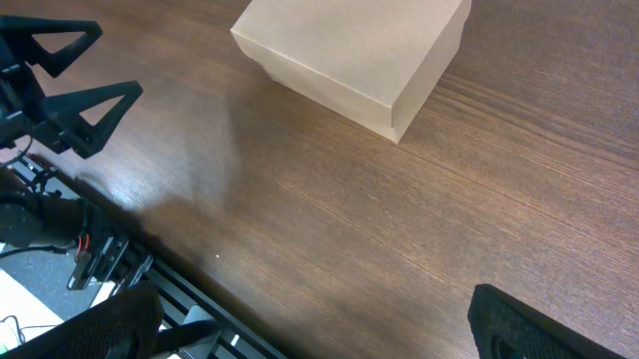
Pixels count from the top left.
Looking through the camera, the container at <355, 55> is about 11.6 in away.
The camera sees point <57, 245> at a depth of 15.7 in.
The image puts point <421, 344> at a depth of 12.5 in.
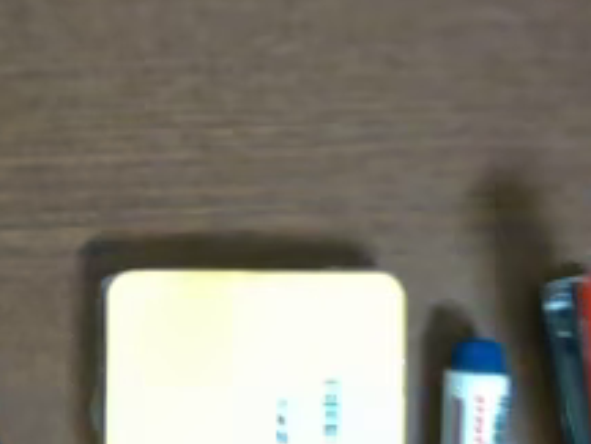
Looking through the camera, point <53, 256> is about 9.7 in away.
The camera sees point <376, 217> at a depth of 10.4 in.
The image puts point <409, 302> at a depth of 10.4 in.
